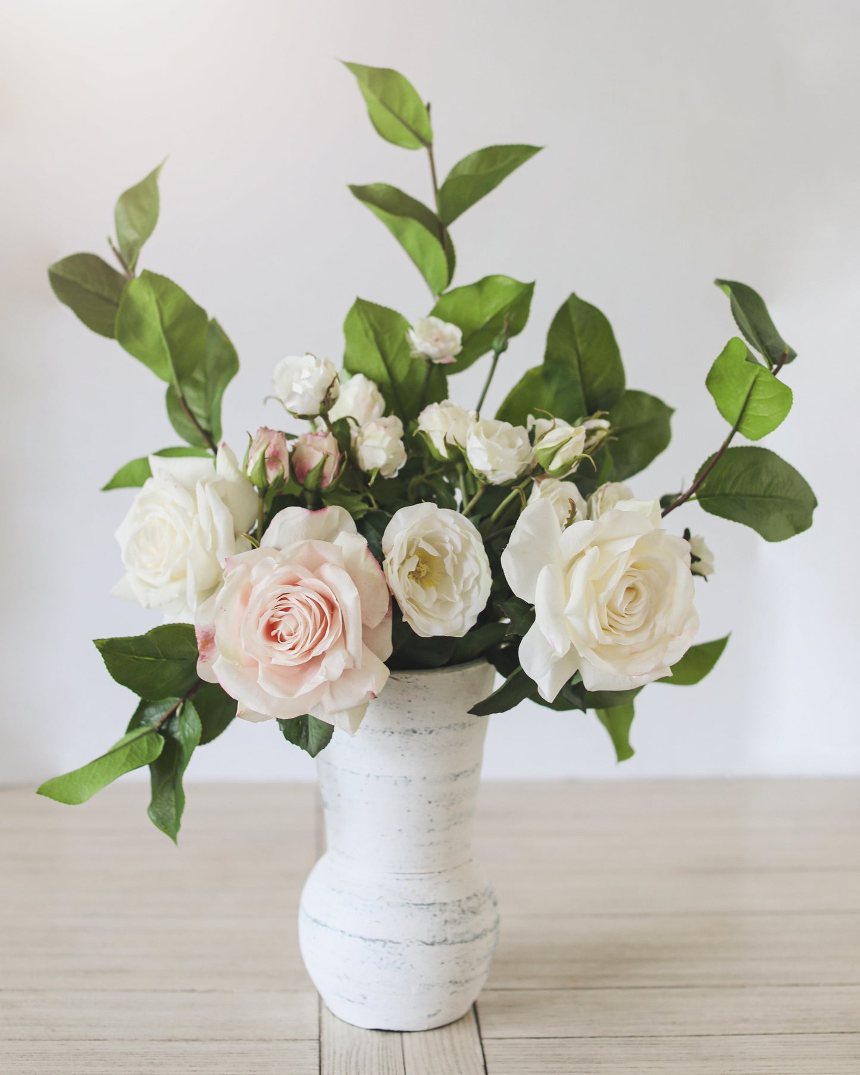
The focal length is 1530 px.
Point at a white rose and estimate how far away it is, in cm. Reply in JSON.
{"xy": [601, 599], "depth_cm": 78.3}
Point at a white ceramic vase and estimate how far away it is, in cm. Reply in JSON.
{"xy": [402, 858], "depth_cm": 91.8}
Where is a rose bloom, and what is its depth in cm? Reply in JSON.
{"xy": [300, 621], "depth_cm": 78.0}
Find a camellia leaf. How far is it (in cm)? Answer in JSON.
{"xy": [105, 768], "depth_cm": 86.7}
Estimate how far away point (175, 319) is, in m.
0.933
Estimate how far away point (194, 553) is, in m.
0.815
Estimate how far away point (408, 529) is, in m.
0.805
